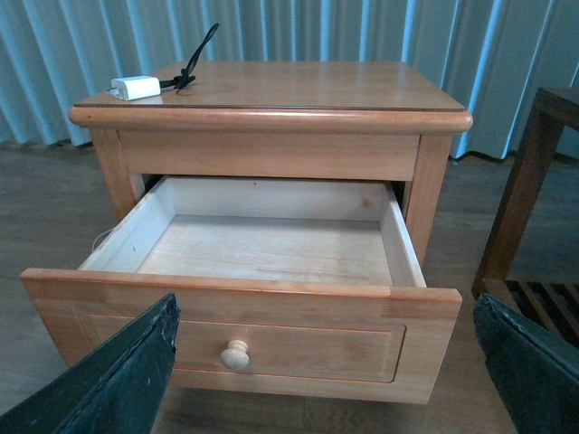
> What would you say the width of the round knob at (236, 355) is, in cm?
About 2.4 centimetres.
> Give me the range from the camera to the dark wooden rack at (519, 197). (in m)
0.702 metres or so.
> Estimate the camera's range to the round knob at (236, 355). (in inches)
About 12.4 inches from the camera.
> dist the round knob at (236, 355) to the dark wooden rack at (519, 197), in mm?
Looks like 652 millimetres.
